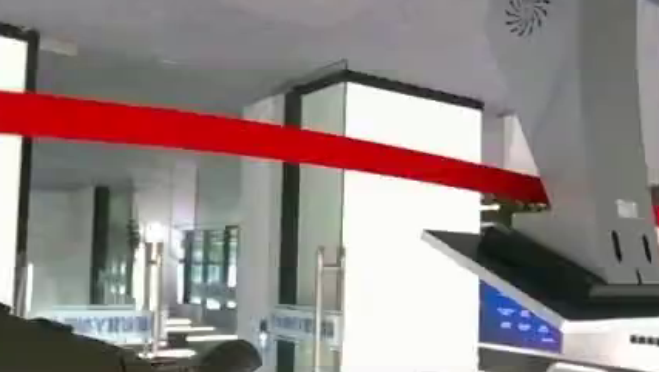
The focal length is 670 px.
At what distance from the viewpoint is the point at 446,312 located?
3489 millimetres

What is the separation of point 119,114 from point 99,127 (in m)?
0.027

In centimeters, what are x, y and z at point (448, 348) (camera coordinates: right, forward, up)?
(62.7, 347.7, -85.6)

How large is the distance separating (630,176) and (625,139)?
6.5cm

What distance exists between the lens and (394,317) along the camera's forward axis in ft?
10.754

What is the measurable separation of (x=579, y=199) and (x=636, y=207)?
0.121 metres

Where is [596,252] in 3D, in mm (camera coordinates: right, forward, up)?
(416, 1029, -104)

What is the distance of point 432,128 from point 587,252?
8.492ft

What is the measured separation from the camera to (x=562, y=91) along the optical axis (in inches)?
43.85

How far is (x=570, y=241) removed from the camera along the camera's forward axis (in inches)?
42.16

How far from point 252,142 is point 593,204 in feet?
1.822

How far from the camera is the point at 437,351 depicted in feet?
11.239

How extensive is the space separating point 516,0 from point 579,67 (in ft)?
0.629

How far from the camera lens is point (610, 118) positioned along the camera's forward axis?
3.678 ft

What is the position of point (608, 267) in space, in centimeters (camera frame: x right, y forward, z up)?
(43.4, 102.5, -12.7)

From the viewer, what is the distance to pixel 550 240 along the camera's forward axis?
1.097m

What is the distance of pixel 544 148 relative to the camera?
1.130 meters

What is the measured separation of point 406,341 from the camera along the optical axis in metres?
3.309
